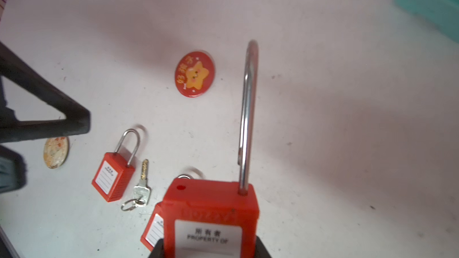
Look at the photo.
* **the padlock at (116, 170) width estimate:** 4.1 centimetres
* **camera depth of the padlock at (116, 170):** 23.2 centimetres
